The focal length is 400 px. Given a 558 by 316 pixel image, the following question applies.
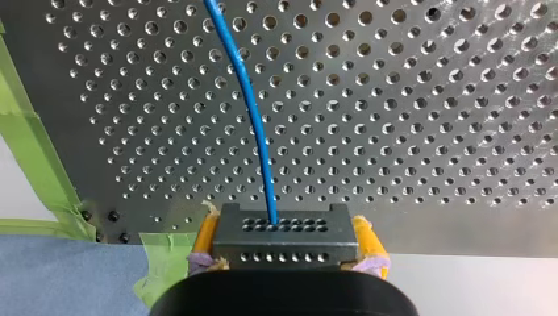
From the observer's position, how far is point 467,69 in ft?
0.853

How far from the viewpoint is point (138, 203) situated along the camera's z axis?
37.3 centimetres

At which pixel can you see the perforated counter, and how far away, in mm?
[427, 132], 292 mm

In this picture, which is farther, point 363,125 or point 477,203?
point 477,203

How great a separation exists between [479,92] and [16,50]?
329 mm

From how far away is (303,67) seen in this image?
0.272 metres

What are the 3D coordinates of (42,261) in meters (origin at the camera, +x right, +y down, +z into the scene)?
(-0.297, 0.115, 0.496)

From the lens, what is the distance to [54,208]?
39.4 centimetres

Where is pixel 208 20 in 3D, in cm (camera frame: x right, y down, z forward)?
(-4.7, -9.7, 25.9)

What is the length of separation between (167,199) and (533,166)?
0.303 m

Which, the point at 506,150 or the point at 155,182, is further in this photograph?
the point at 155,182

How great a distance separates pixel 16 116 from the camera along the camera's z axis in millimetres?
325

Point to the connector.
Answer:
(283,231)

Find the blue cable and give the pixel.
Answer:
(254, 112)

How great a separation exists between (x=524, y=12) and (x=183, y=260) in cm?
35.4

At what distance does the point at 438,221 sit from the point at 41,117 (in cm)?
34.4

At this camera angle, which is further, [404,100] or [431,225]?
[431,225]

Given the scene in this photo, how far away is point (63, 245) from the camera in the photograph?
0.488 m

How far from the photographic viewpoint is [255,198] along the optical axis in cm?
35.4

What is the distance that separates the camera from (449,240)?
1.168 feet
